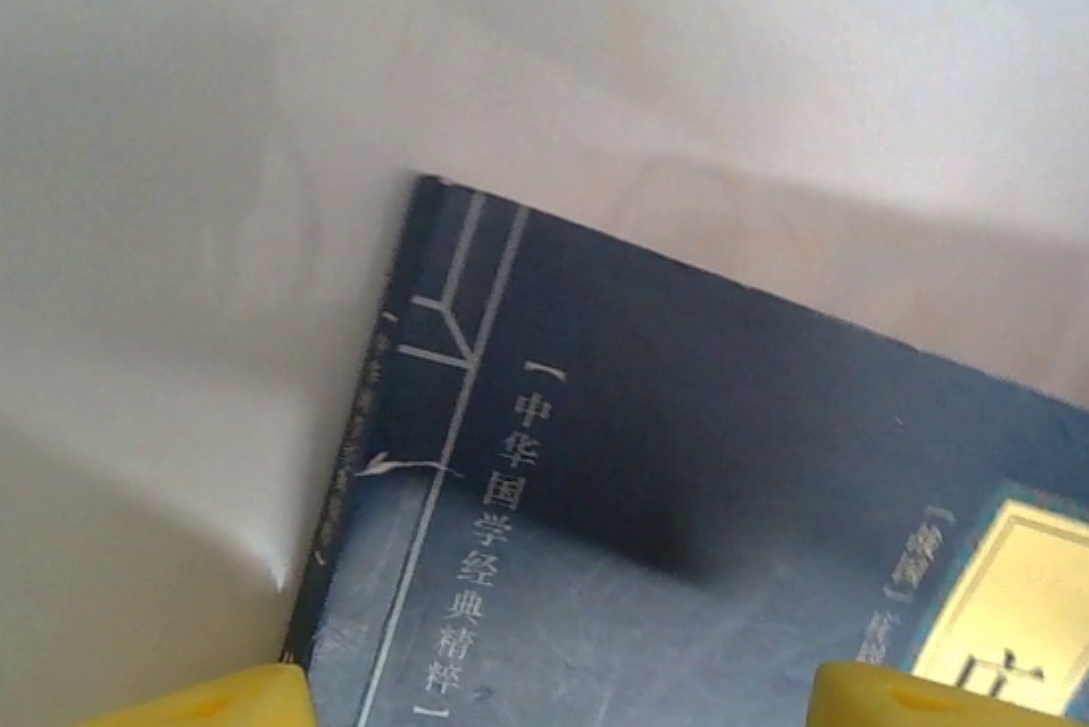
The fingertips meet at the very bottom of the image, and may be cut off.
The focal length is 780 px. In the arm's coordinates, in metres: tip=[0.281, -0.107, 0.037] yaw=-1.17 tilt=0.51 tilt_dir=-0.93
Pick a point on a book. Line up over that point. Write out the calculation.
Book: pixel (638, 488)
Where the gripper would land: (536, 675)
Gap right in the image ≈ 0.013 m
Gap up in the image ≈ 0.024 m
Image right, in the arm's axes = (cos(yaw), sin(yaw)) = (cos(-1.17), sin(-1.17)) = (0.390, -0.921)
Image up, in the arm's axes = (-sin(yaw), cos(yaw)) = (0.921, 0.390)
Move = gap right · image right + gap up · image up = 0.013 · (0.390, -0.921) + 0.024 · (0.921, 0.390) = (0.027, -0.003) m
Target = tip + move = (0.281, -0.107) + (0.027, -0.003) = (0.308, -0.110) m
Length of the move = √(0.027² + (-0.003)²) = 0.027 m
Lined up already (within 0.02 m)? 0.027 ≥ 0.02, so no
